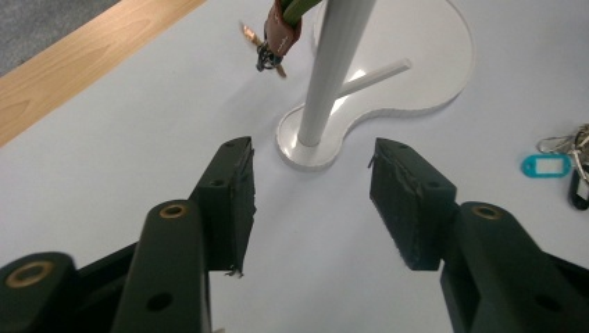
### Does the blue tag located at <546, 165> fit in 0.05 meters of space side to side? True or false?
true

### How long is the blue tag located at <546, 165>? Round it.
around 5 centimeters

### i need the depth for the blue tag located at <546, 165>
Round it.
around 28 centimeters

